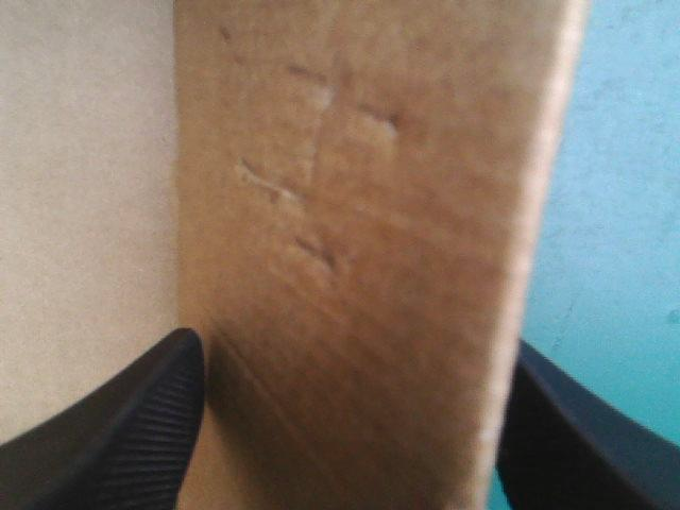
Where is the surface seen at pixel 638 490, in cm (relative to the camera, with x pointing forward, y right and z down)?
(6.4, 3.7, 3.2)

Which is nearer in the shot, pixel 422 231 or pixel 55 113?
pixel 422 231

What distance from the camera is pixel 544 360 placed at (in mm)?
104

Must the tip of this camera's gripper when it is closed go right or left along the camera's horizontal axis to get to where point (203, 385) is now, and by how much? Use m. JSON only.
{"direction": "left", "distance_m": 0.032}

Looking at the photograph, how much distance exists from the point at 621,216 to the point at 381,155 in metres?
0.119

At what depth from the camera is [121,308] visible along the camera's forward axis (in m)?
0.169

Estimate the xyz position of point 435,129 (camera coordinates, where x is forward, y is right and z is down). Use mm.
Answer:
(64, 12, -12)

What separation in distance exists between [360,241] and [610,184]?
0.113 m

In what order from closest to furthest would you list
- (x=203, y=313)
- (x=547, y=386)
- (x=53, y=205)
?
(x=547, y=386)
(x=203, y=313)
(x=53, y=205)

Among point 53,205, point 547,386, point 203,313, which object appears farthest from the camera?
point 53,205

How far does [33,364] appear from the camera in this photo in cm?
17.4

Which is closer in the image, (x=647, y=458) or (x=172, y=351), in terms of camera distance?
(x=647, y=458)

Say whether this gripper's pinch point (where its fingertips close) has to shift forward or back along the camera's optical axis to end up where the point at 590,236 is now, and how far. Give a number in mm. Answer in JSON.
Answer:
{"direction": "forward", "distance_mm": 39}

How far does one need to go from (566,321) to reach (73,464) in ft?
0.479

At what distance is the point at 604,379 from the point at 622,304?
26mm

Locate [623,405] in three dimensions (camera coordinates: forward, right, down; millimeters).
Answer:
(175, 94, 58)

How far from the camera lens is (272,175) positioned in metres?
0.095

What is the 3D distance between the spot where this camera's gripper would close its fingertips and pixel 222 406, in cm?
3.0

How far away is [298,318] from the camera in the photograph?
91 mm

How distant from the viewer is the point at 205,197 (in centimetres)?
12.7

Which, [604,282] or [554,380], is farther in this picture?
[604,282]

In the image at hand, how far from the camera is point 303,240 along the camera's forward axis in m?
0.088

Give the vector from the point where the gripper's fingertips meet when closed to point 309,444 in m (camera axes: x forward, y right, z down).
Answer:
(-0.030, -0.006, 0.005)

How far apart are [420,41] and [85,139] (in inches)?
4.90

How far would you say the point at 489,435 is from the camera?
0.210 ft

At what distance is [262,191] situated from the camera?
0.098 metres
